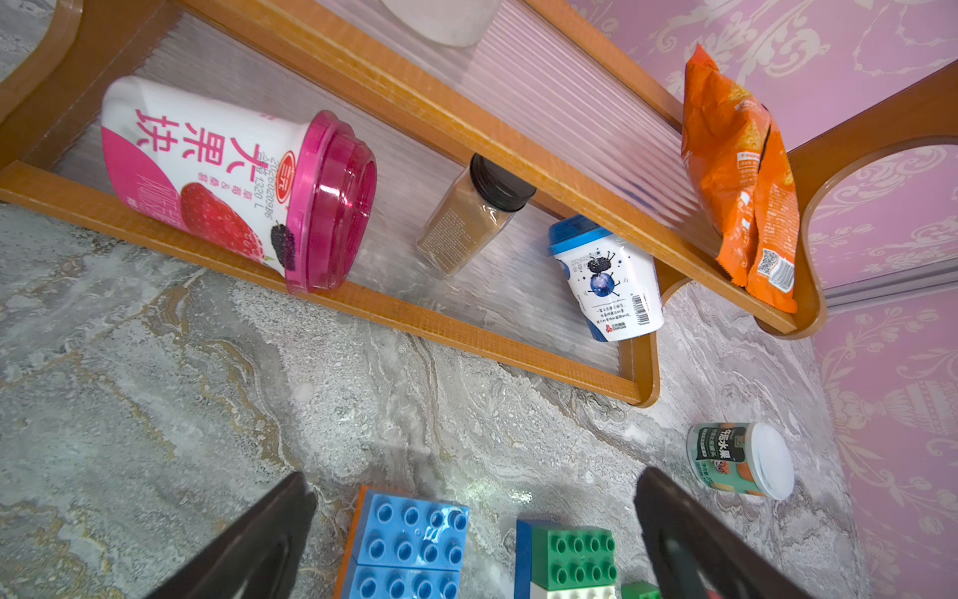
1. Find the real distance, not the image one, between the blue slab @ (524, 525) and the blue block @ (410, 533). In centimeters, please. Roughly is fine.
About 11 cm
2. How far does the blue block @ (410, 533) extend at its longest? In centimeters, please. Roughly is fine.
About 6 cm
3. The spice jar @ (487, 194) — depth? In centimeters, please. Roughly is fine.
About 20 cm
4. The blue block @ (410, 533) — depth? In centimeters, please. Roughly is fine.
About 19 cm
